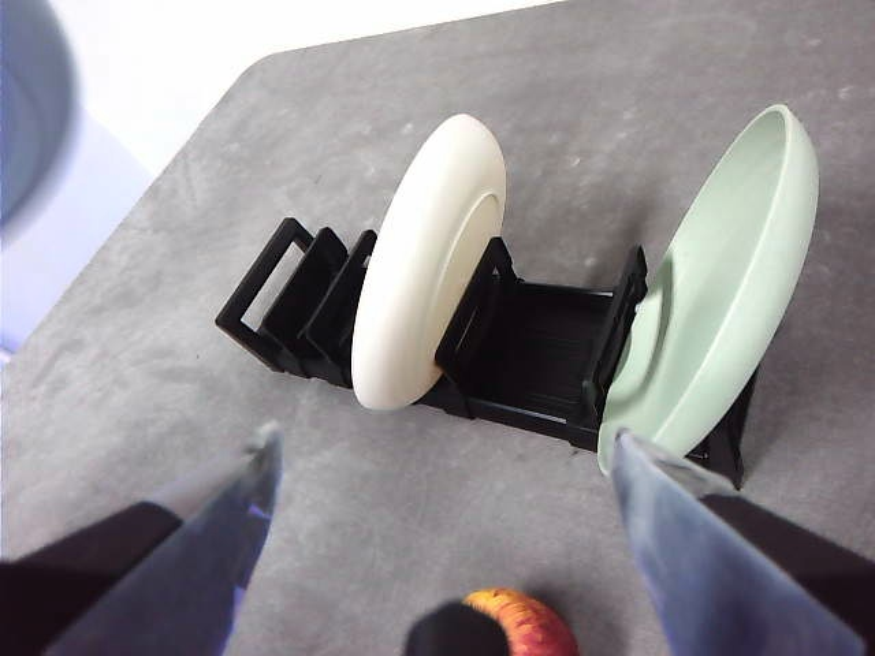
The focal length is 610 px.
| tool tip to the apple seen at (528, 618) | 8.1 in. |
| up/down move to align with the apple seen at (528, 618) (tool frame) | Down: 6.6 in. |
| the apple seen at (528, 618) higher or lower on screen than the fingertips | Lower. |
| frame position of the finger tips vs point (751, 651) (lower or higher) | Higher. |
